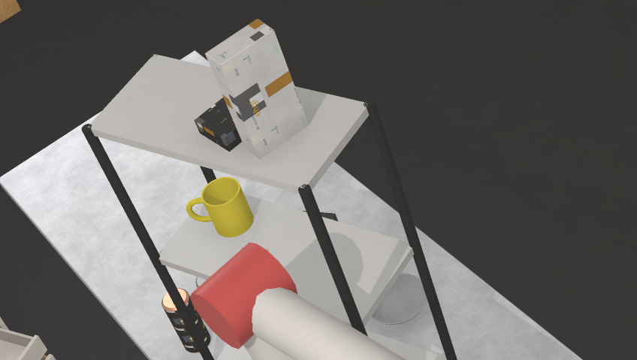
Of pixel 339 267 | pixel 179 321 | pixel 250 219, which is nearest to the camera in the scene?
pixel 339 267

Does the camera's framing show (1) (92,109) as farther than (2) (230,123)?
Yes

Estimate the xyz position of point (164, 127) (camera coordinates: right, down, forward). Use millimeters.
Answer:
(-230, -78, 1991)

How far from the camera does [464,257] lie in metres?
3.750

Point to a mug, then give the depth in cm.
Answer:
(224, 207), 218.2 cm

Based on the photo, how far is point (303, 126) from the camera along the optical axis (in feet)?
6.242

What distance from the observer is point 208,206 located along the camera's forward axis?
7.186 feet

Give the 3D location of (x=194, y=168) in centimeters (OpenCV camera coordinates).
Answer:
(-26.6, -2.5, 287.7)

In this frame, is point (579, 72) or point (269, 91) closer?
point (269, 91)

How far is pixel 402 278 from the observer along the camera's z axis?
247.6 centimetres

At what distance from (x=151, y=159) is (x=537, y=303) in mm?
1202

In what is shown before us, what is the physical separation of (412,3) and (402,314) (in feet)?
7.777

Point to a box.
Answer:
[258, 88]

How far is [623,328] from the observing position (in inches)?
135.25

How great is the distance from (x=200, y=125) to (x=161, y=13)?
314.0 cm

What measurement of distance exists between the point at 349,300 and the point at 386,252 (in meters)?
0.170

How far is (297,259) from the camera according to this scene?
2.155 metres

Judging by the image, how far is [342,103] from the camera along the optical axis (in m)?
1.922

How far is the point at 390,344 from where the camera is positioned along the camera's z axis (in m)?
2.376
